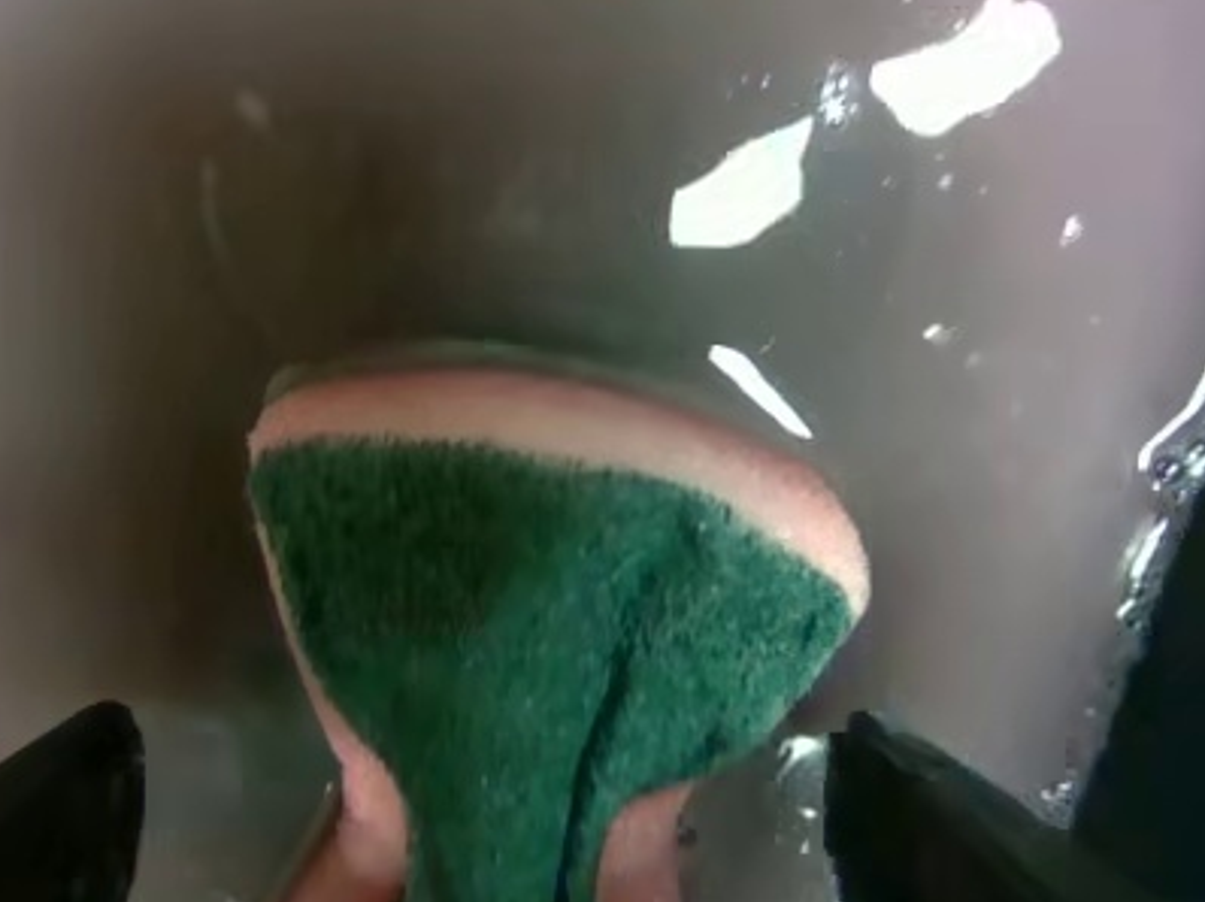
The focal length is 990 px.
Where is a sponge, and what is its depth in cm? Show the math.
Position in the image: (567, 628)
Endpoints: (337, 707), (846, 522)
Span in pixels = √((846 − 337)² + (707 − 522)²) = 542 px
Real span ≈ 4.4 cm
Distance = focal length × real span ÷ span in pixels = 990 × 4.4 ÷ 542 = 8.0 cm
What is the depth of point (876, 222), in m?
0.094
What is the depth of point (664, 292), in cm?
9.6
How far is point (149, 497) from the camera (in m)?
0.102
